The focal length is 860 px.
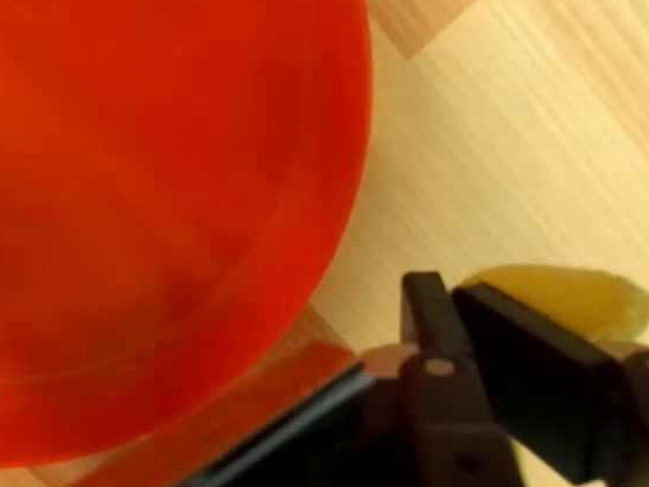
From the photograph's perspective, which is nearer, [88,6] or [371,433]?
[371,433]

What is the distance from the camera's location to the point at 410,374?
0.421 feet

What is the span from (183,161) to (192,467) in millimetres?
122

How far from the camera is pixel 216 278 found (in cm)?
22.1

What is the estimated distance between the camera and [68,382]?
0.223 m

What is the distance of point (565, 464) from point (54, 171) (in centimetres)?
14.3

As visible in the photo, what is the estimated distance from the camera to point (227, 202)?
0.216 meters

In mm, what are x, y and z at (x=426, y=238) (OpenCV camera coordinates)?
(28, -1, 232)

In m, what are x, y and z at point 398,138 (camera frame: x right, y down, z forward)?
(0.019, -0.027, 0.223)

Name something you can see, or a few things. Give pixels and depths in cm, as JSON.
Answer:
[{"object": "plate", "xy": [43, 108], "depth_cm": 20.9}]

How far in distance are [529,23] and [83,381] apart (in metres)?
0.147

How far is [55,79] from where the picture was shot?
0.680 feet

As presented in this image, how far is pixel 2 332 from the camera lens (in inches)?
8.66

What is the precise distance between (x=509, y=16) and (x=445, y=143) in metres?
0.035

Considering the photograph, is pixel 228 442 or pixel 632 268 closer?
pixel 228 442

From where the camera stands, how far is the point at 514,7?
21.5 centimetres

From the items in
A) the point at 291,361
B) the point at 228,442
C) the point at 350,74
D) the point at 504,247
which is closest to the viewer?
the point at 228,442

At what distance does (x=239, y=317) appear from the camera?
0.714ft
